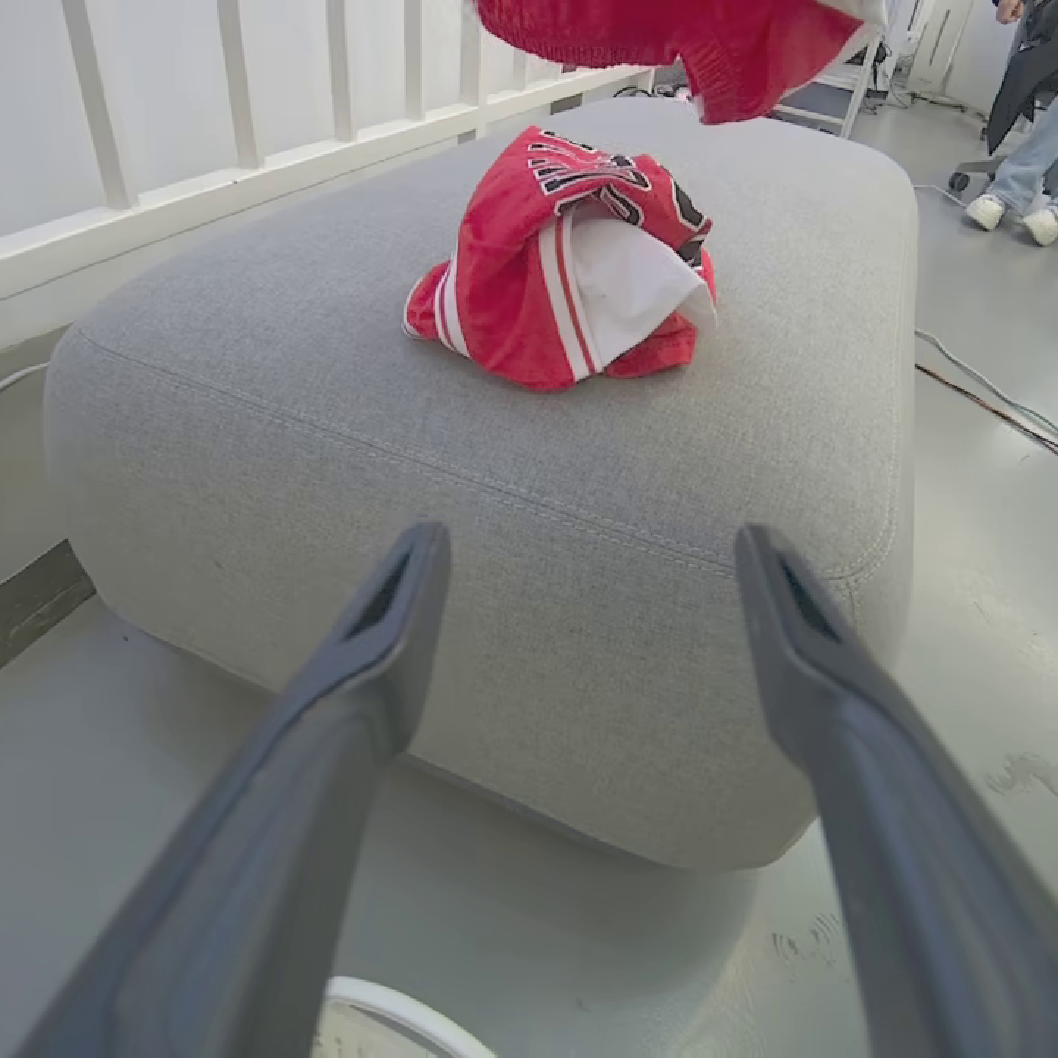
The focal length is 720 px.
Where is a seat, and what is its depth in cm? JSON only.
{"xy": [510, 487], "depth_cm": 35.6}
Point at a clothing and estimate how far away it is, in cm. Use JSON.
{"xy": [570, 266], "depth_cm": 36.6}
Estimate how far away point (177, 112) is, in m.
0.883
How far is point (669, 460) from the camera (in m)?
0.362
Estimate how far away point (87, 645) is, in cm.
60.9
